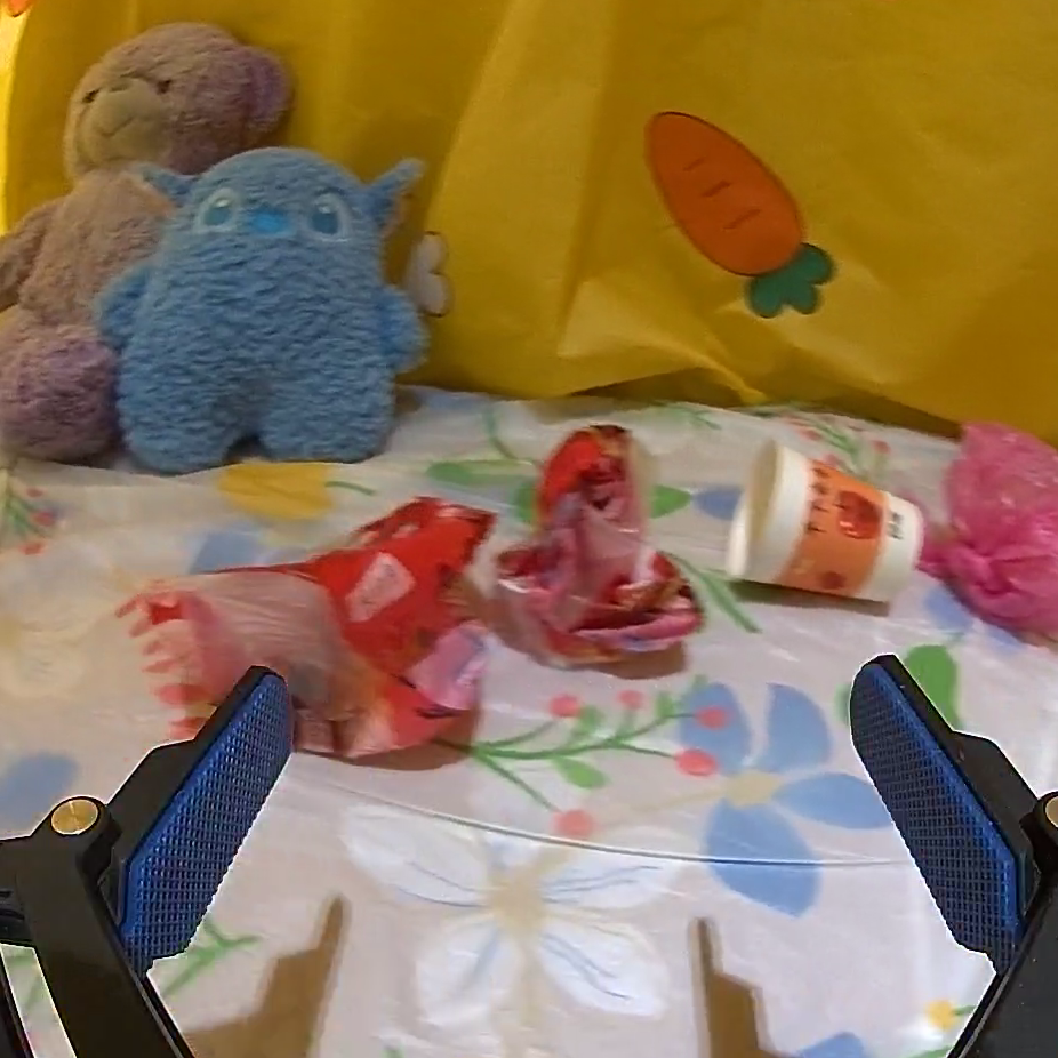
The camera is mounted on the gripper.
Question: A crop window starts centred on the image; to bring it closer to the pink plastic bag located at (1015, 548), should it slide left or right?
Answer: right

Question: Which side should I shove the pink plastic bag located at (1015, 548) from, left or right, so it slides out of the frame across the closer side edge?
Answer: left

